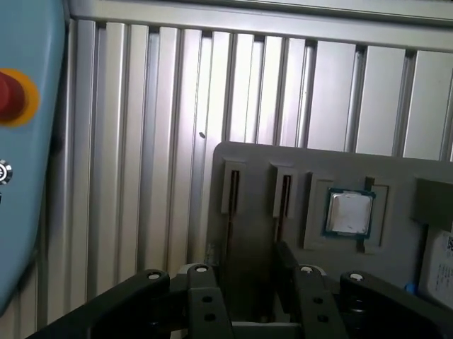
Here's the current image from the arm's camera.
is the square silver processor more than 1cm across yep
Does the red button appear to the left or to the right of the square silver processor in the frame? left
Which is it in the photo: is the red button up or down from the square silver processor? up
